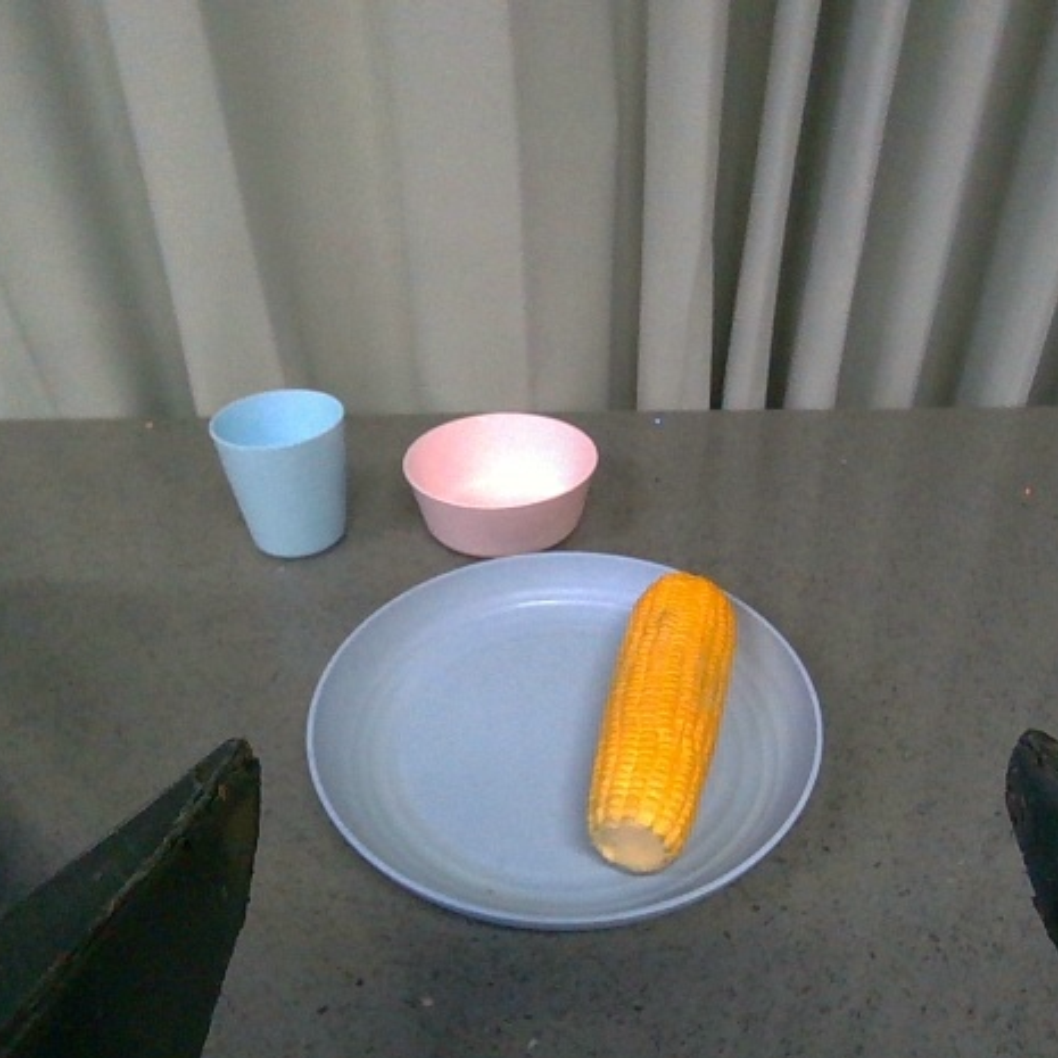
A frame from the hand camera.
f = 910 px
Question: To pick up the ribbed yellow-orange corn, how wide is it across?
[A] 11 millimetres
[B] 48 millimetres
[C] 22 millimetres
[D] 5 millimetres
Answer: B

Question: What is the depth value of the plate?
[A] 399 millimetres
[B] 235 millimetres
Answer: A

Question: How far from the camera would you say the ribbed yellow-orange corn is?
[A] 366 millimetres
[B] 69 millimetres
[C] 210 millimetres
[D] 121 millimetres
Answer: A

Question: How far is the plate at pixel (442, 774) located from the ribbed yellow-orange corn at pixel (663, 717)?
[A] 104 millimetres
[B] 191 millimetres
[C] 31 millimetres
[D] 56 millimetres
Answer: A

